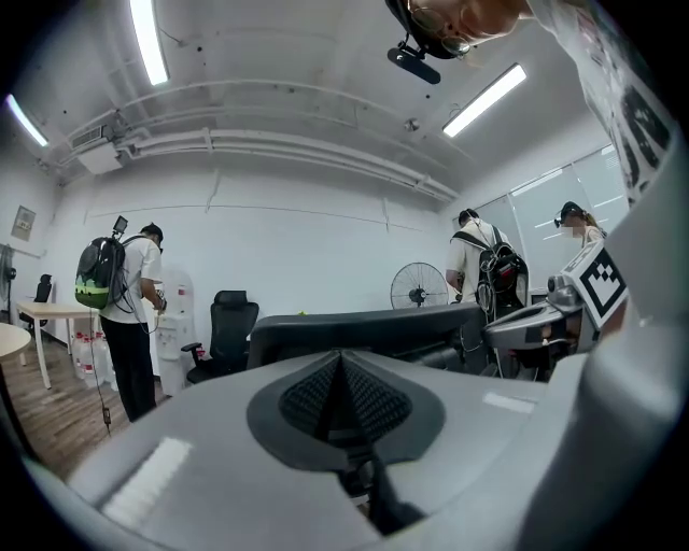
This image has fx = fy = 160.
**Distance of the point at (x=446, y=152) from the lens, in centimetres?**
269 cm

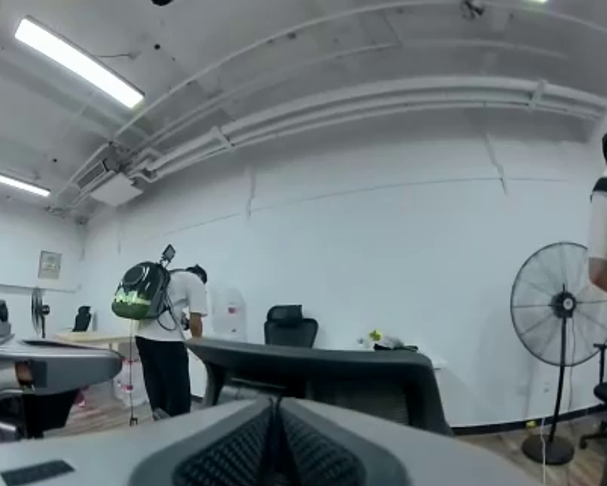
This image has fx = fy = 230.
**Distance of the point at (x=175, y=169) from the lens, in centimetres?**
269 cm

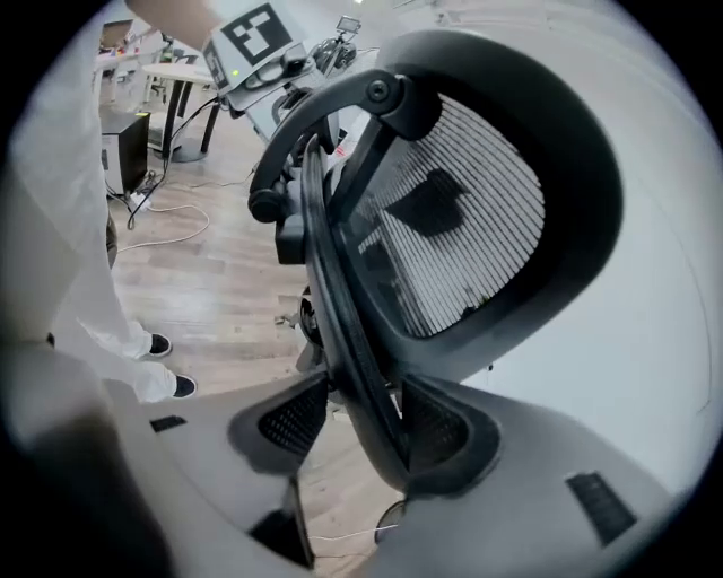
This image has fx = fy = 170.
**Distance of the point at (x=275, y=283) from the lens, in centimetres?**
111 cm

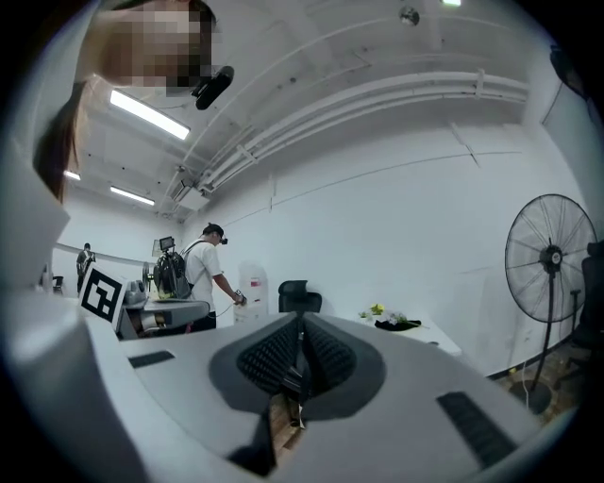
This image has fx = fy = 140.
**Distance of the point at (x=386, y=280) from the lens, in centimetres?**
112 cm

